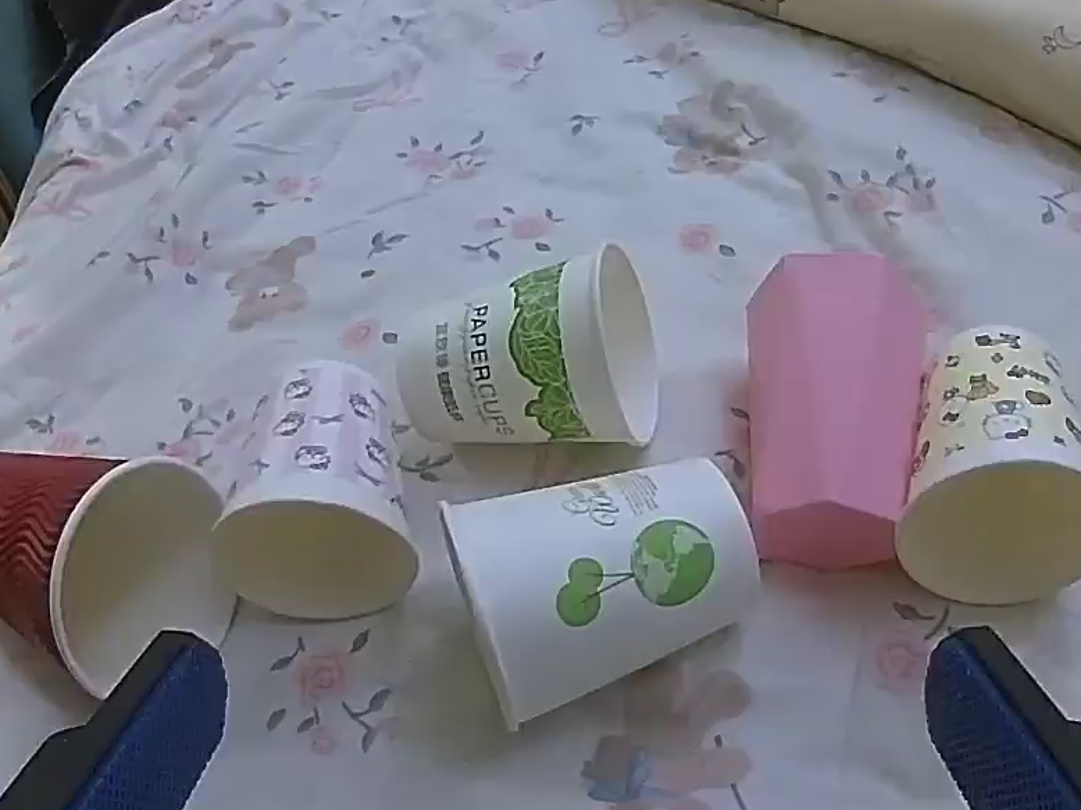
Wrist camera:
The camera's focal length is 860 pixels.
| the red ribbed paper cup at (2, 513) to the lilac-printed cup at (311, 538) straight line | 11.6 cm |
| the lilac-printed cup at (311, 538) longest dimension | 8.8 cm |
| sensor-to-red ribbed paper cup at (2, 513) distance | 24.6 cm |
